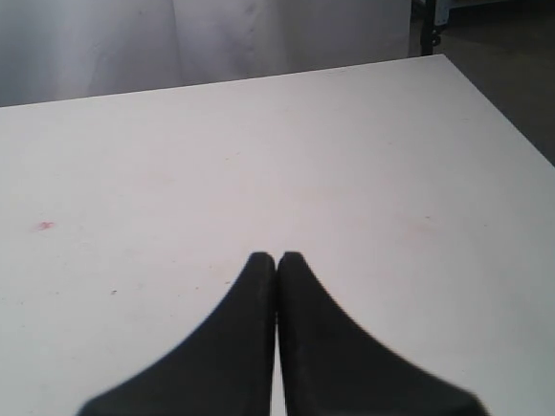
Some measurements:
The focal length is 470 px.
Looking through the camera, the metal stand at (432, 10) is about 870 mm away.
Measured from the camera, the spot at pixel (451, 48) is 2432 mm away.
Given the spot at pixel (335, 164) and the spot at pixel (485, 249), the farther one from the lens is the spot at pixel (335, 164).
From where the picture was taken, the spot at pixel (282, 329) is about 99 mm away.
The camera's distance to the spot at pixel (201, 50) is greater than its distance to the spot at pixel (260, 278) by 672 mm.
